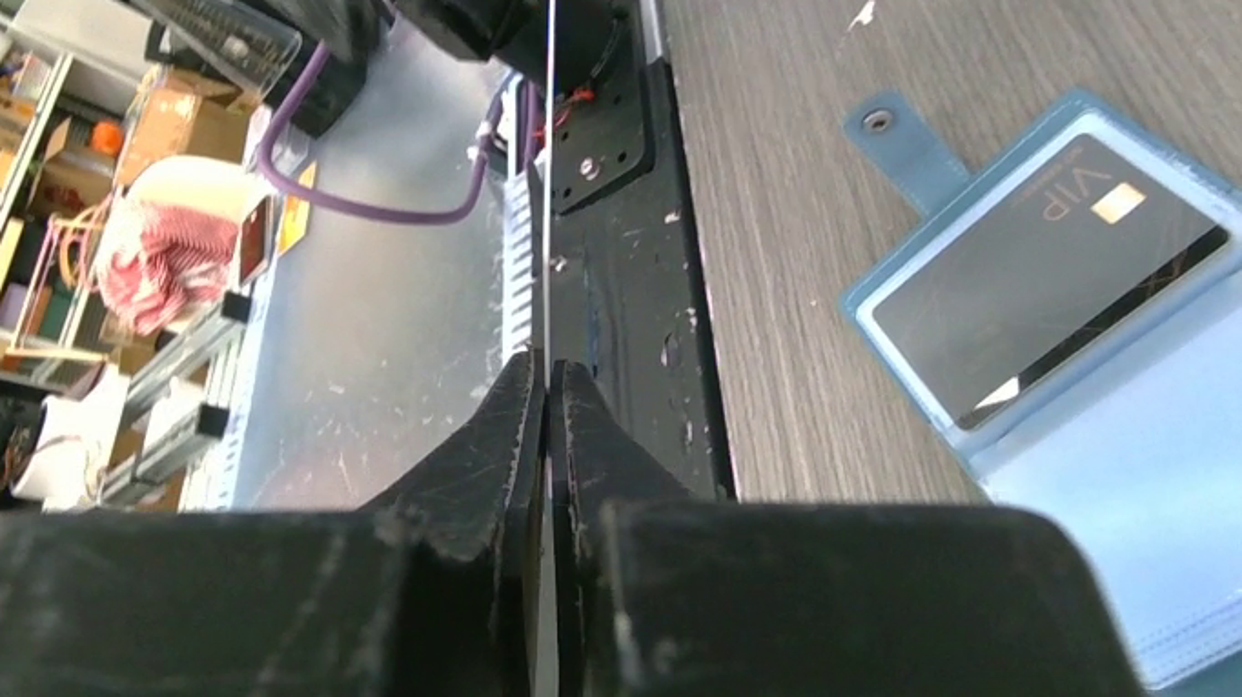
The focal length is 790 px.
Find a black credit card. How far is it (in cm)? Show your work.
Location: (1089, 237)
Edges: (995, 205), (1097, 336)
Size in the image = sqrt((1097 - 995)^2 + (336 - 205)^2) = 166 px
Real size ≈ 5.1 cm
Depth = focal length * real size / size in the image = 790 * 5.1 / 166 = 24.3 cm
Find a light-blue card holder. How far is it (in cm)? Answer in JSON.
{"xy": [1160, 446], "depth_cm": 19.6}
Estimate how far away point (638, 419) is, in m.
0.346
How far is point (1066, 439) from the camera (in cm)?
21.2
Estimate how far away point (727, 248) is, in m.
0.344
